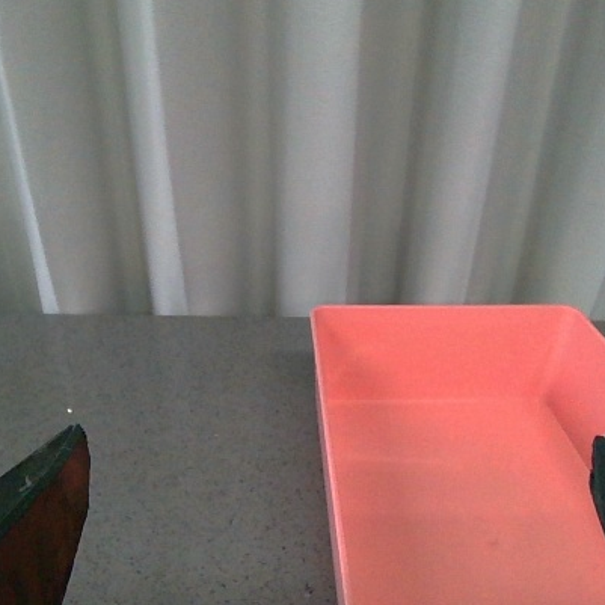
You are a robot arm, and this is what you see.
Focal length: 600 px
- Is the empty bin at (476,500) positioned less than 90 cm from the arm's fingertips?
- Yes
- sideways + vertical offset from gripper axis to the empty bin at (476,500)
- Right: 14.5 cm, down: 29.6 cm
